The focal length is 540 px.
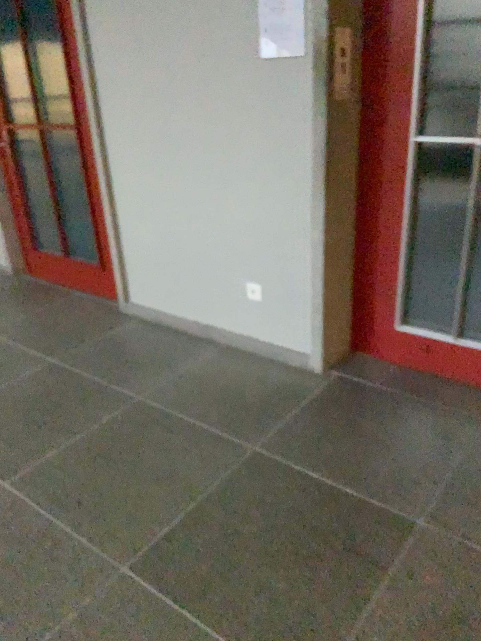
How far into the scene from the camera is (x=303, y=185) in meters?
2.36

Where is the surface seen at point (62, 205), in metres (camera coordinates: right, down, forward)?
(-1.19, -0.73, 3.65)

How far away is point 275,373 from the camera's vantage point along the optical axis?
8.85 feet

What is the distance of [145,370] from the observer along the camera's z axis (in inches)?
109

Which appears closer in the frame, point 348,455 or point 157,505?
point 157,505

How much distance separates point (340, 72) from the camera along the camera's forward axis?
2146mm

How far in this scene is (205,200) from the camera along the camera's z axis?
276 cm

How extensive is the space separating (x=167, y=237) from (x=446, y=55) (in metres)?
1.63

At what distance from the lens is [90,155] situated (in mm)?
3184

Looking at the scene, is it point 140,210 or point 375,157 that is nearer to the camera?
point 375,157

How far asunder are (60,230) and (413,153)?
8.17 ft

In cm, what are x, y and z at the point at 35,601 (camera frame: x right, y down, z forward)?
(-60, 84, 158)

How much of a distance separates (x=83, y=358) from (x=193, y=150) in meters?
1.24

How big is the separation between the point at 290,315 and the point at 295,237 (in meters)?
0.41

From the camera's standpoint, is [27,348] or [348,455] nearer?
[348,455]

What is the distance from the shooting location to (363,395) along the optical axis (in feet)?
8.09

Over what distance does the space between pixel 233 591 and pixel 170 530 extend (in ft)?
1.03

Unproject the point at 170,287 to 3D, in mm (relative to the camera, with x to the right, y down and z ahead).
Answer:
(-405, -150, 3168)

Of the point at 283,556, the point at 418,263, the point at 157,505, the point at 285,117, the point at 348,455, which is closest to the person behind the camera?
the point at 283,556

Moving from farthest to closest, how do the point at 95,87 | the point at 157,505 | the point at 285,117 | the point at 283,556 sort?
1. the point at 95,87
2. the point at 285,117
3. the point at 157,505
4. the point at 283,556

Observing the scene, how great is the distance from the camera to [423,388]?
250 cm

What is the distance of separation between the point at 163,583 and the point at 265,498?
0.46 m

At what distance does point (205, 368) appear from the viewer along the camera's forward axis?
2.78 metres
